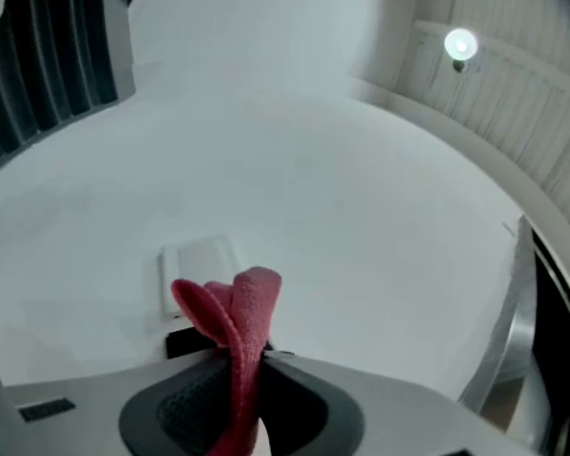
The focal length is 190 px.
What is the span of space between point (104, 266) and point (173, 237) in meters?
0.090

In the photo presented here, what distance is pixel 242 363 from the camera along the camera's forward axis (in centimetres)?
7.6

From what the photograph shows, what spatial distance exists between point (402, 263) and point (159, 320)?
0.302 m

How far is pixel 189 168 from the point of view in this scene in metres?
0.319

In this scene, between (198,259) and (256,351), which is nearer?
(256,351)

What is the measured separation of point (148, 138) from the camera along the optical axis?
0.422 m

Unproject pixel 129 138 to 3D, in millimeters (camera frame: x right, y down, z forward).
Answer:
(-445, -289, 421)

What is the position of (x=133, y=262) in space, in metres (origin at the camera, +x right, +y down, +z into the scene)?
(-0.165, 0.035, 0.161)

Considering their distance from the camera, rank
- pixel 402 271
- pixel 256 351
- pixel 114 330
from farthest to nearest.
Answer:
pixel 402 271
pixel 114 330
pixel 256 351

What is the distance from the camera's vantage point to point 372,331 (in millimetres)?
169

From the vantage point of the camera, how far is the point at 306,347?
145 millimetres

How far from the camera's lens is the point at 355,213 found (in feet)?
0.999

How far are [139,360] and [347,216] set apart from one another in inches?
12.38

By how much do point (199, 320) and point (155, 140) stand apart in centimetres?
52.4

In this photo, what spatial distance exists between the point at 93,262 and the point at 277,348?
8.92 inches

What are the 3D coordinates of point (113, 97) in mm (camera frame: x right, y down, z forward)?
(-1183, -1039, 892)

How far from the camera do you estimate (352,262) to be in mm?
228

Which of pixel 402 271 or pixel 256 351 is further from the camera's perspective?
pixel 402 271

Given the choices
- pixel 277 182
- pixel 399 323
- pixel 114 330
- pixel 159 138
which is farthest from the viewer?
pixel 159 138

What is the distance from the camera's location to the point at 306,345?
147 mm

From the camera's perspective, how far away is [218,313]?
0.290ft

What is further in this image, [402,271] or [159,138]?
[159,138]

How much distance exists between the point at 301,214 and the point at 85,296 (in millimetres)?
287
